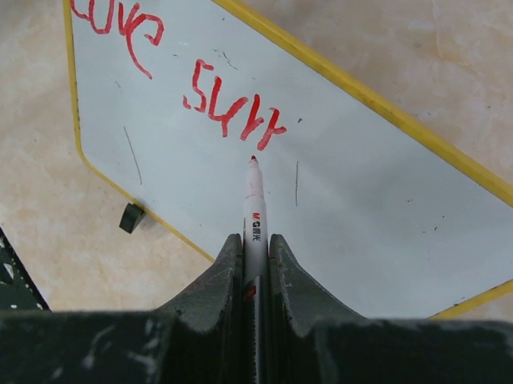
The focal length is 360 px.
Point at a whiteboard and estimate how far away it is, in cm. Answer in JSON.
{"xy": [403, 229], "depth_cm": 19.6}
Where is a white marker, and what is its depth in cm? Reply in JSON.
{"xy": [253, 206], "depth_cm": 14.9}
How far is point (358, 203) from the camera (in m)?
0.201
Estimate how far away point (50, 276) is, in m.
0.355
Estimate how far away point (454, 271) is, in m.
0.194
